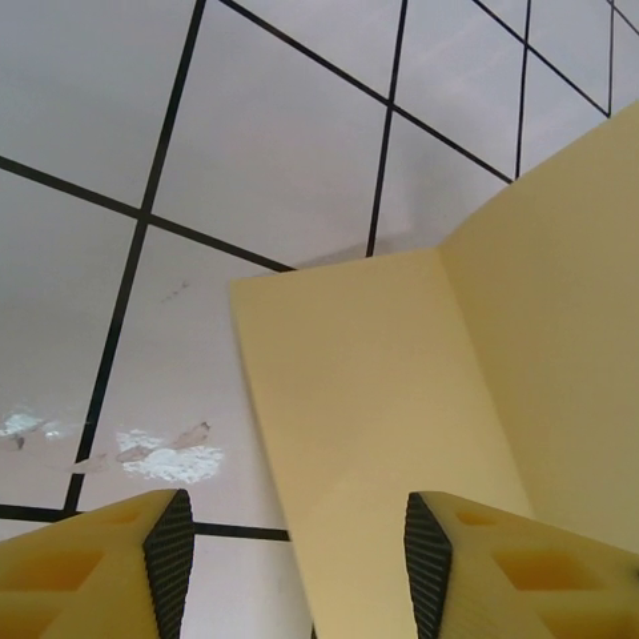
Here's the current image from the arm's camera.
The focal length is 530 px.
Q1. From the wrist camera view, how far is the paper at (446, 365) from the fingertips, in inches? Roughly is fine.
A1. Around 7 inches

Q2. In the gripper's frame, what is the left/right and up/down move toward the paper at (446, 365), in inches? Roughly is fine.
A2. Right 3 inches; down 2 inches

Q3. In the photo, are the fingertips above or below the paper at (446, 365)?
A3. Below

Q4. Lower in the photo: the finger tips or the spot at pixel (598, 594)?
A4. The spot at pixel (598, 594)

